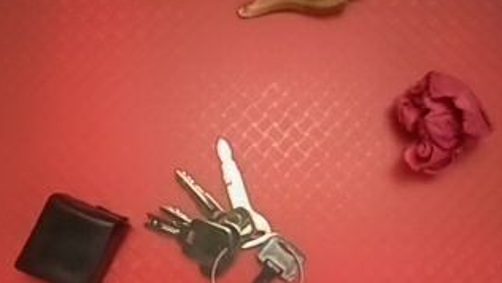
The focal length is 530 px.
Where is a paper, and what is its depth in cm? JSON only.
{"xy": [437, 123], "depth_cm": 26.2}
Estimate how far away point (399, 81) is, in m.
0.304
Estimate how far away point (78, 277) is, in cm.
27.5
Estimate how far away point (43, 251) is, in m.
0.276
